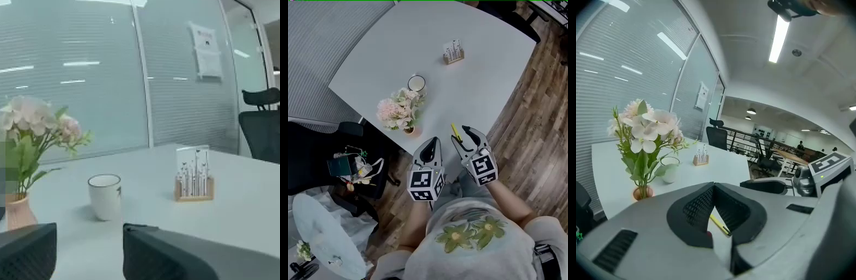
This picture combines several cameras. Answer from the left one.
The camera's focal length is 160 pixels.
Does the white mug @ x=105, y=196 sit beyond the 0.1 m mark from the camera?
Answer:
Yes.
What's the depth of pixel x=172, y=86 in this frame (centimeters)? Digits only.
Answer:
125.8
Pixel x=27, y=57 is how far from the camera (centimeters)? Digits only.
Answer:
75.7
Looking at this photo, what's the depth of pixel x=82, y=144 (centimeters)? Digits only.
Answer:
23.6
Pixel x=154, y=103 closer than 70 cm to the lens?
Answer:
No.
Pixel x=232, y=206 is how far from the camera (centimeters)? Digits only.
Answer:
41.3
